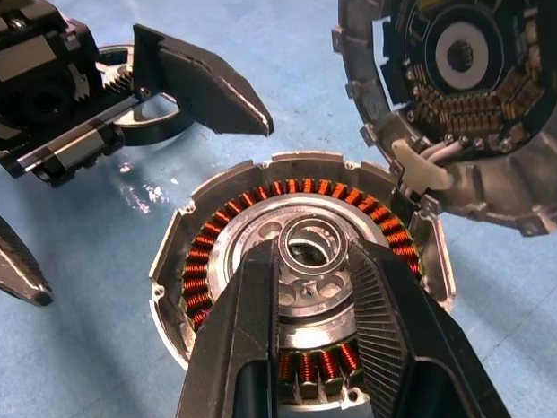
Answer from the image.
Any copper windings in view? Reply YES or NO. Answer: YES.
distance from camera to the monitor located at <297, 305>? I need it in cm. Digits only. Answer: Not in frame.
